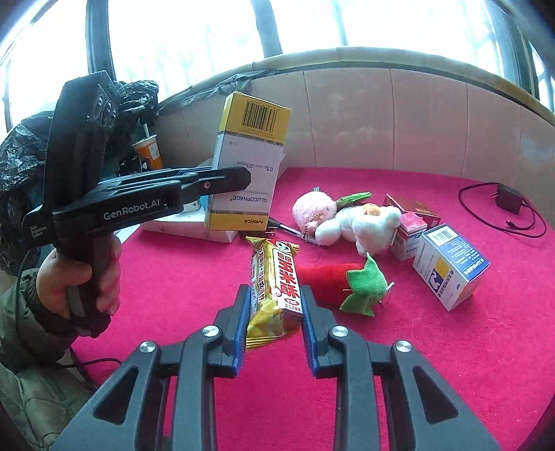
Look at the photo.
**what depth is the surface at x=246, y=360 at
(in centimetres)**
17.8

**Which of the surface at x=413, y=183 and the surface at x=347, y=221 is at the greater distance from the camera?**
surface at x=413, y=183

**How far off is the surface at x=323, y=123 from whoever took this picture? (in centimetres)**
44.5

**How far away does the surface at x=174, y=138 sit from the point where this was shot? (in centimetres)**
61.6

**Checking: how far is the surface at x=333, y=153 from my camera right now? (in centimetres)**
48.2

**How far off is the surface at x=174, y=138 from the surface at x=175, y=102? (in centimetres)**
13.2

**Has the surface at x=175, y=102 got more than 30 centimeters of space between it and the camera?**
Yes.

